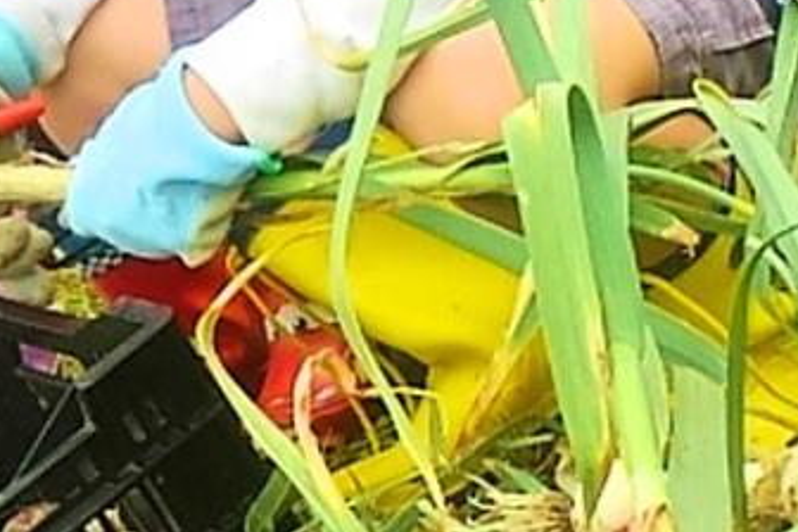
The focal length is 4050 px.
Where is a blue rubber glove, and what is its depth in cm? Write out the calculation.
Position in the image: (160, 176)
Opposite edges: (74, 233), (217, 136)
Size in pixels = √((217 − 74)² + (233 − 136)²) = 173 px
Actual size ≈ 7.1 cm
Distance from the camera = focal length × actual size / size in pixels = 4050 × 7.1 / 173 = 166.2 cm
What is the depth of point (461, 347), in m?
1.691
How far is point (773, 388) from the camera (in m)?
1.577
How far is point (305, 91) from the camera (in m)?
1.669
